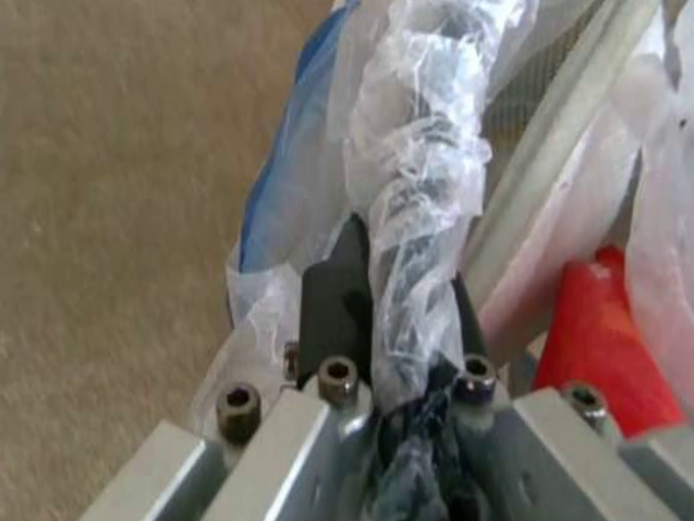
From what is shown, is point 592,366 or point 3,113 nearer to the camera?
point 592,366

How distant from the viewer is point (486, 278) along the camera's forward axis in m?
0.135

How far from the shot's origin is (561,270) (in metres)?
0.141

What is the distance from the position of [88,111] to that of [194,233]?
0.128 meters

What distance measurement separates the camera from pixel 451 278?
0.107m

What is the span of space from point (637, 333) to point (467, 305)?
1.92 inches

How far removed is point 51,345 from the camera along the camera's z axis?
381mm

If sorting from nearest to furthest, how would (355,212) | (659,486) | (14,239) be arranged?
1. (659,486)
2. (355,212)
3. (14,239)

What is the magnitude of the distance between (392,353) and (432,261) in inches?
0.64

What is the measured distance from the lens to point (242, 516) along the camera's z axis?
2.73 inches

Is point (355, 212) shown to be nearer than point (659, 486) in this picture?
No

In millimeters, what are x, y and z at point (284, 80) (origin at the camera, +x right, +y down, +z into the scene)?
(-68, -145, 532)

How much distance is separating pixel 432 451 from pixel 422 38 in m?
0.063

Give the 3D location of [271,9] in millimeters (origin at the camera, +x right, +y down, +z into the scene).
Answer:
(-84, -211, 553)

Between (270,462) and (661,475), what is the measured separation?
2.38 inches

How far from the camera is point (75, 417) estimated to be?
37.4cm

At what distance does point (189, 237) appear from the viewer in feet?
1.472

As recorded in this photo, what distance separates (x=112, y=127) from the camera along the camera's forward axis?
1.475 feet

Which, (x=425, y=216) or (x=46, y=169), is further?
(x=46, y=169)

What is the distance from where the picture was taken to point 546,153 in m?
0.132

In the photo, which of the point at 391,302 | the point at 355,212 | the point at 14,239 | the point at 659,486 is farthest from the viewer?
the point at 14,239

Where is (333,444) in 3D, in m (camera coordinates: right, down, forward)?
(-0.003, 0.025, 0.090)

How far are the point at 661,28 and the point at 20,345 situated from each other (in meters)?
0.423
